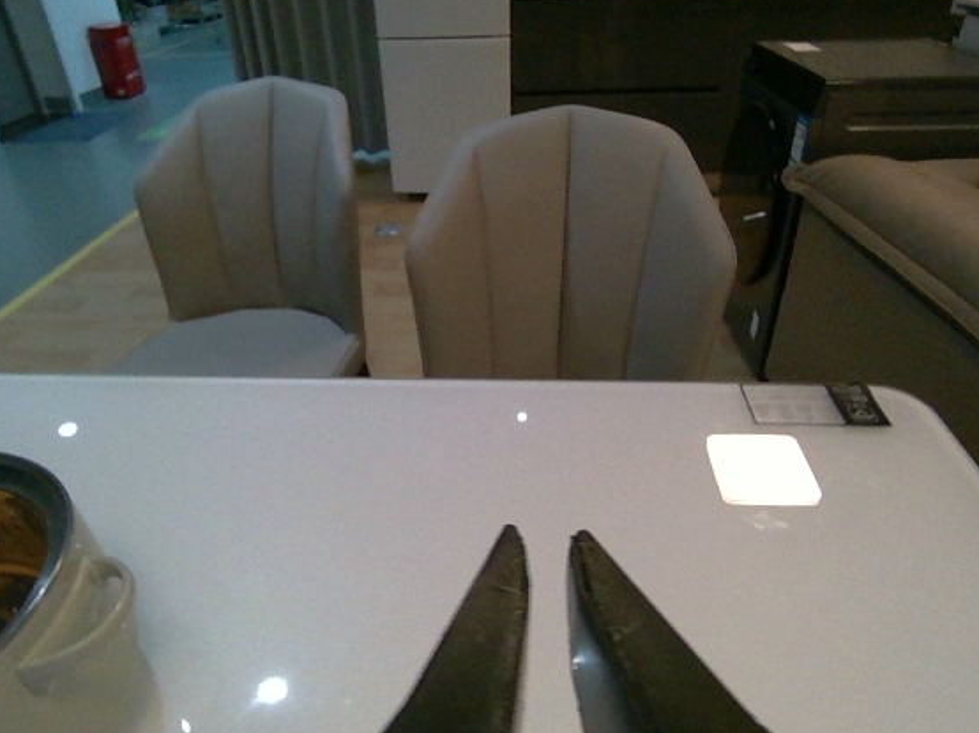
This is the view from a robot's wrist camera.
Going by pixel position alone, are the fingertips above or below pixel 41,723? above
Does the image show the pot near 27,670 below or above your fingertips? below
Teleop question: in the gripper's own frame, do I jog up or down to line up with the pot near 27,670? down
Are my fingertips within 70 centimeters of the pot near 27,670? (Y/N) Y
